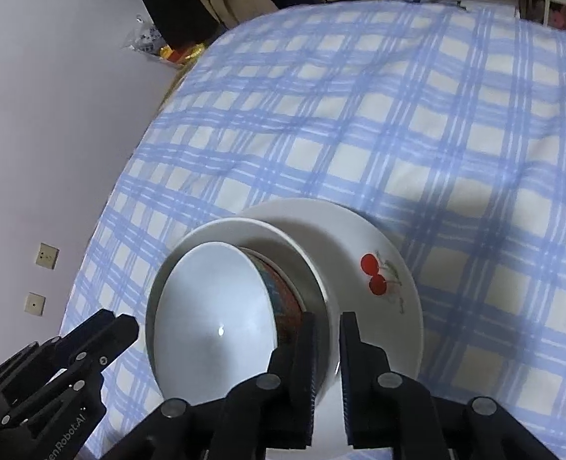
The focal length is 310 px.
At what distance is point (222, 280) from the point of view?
166 millimetres

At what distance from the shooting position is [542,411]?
4.66 inches

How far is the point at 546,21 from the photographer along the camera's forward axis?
41.1cm

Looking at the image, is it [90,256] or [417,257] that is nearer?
[417,257]

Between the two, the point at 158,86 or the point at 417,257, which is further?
the point at 158,86

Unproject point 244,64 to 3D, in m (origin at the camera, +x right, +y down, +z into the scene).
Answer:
(-0.059, -0.230, 0.382)

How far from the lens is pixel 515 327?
0.149 metres

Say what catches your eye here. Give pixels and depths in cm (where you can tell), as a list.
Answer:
- wider white bowl [307,261]
- blue checked sheet [501,161]: 18.6 cm
- cherry-printed plate [377,281]: 18.7 cm

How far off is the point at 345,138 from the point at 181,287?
6.89 inches

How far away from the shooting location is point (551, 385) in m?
0.122

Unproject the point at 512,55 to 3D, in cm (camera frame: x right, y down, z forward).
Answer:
(22.3, -18.3, 20.8)

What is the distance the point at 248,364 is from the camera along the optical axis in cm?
15.8

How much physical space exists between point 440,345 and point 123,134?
1266mm

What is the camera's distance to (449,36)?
24.2cm

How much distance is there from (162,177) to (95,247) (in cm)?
18.2

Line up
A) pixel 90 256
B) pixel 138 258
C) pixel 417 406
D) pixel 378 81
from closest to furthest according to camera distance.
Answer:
1. pixel 417 406
2. pixel 378 81
3. pixel 138 258
4. pixel 90 256

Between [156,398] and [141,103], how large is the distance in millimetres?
1156

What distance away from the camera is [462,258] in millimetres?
180
